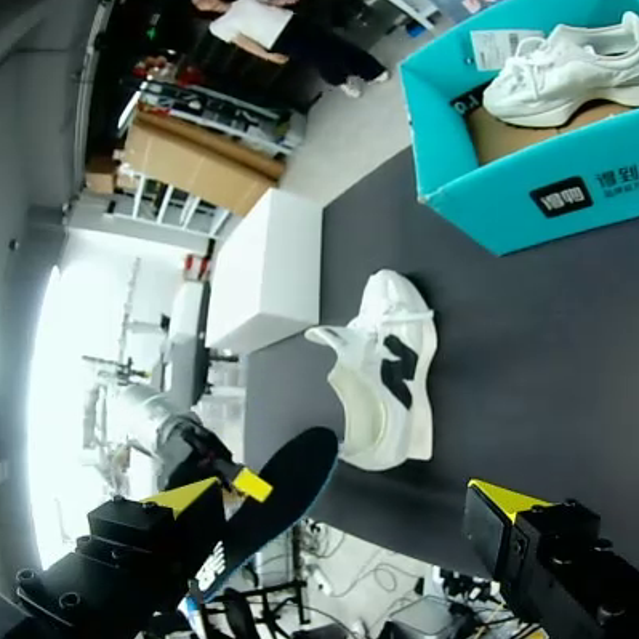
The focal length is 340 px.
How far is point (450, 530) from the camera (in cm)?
39.8
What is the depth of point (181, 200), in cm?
401.2
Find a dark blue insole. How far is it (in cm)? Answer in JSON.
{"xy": [260, 510], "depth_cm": 34.4}
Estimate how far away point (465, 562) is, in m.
0.37
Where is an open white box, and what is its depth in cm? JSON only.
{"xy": [261, 266], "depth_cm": 63.3}
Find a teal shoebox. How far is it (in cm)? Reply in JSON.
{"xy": [585, 172], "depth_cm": 20.5}
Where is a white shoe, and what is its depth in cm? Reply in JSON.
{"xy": [380, 378], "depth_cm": 42.1}
